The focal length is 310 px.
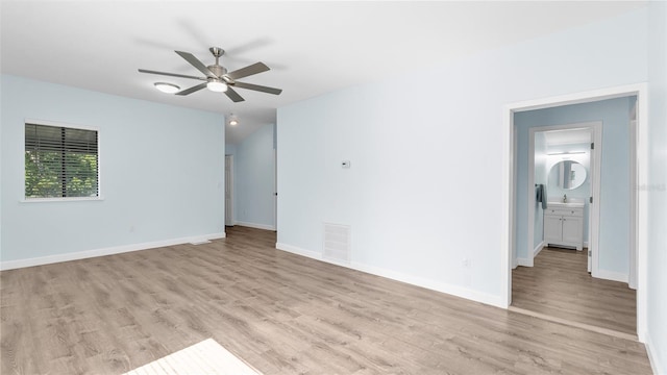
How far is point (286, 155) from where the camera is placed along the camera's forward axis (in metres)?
5.85

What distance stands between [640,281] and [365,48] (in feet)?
10.5

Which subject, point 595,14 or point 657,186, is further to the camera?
point 595,14

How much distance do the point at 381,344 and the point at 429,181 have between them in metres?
2.01

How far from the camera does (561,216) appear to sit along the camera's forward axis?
6.02 m

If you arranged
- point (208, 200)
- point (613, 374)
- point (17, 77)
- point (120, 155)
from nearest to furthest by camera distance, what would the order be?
1. point (613, 374)
2. point (17, 77)
3. point (120, 155)
4. point (208, 200)

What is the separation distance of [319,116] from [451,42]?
250 cm

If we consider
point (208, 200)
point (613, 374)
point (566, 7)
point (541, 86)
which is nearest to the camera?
point (613, 374)

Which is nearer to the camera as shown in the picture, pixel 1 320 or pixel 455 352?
pixel 455 352

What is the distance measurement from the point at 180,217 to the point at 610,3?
688cm

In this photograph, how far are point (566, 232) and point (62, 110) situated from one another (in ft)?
29.7

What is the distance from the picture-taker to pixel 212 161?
6.80 m

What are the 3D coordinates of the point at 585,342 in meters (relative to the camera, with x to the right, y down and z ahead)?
(2.04, 1.26, 2.53)

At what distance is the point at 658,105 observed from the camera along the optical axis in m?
2.09

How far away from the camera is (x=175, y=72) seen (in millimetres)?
4117

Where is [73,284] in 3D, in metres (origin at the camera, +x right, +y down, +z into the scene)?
(-3.20, 1.20, 3.83)

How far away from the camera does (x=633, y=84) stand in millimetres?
2559

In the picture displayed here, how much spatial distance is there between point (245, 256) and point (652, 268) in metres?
4.95

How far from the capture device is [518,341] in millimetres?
2543

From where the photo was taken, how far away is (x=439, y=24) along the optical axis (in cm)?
280

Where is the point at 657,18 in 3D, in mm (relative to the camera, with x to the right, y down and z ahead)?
(2209, -1156, 2125)

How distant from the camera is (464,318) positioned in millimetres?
2963
